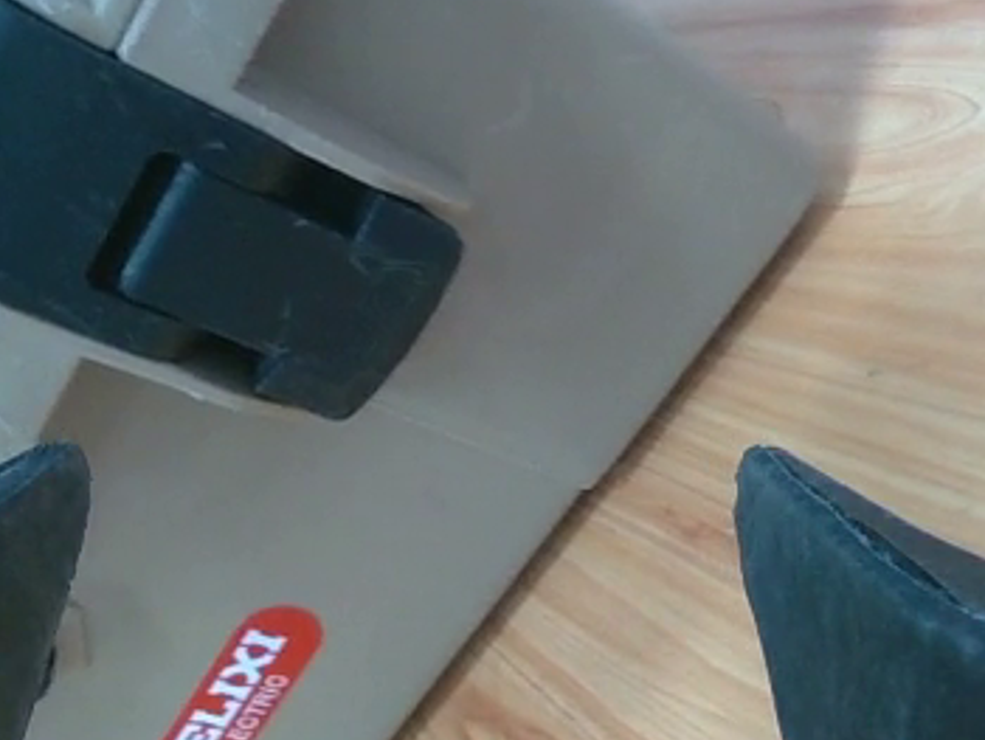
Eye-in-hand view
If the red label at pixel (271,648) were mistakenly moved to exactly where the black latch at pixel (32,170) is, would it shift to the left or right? Left
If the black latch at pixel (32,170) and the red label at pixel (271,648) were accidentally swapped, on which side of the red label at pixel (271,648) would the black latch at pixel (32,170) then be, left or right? Right
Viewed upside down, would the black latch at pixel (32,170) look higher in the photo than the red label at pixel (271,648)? No
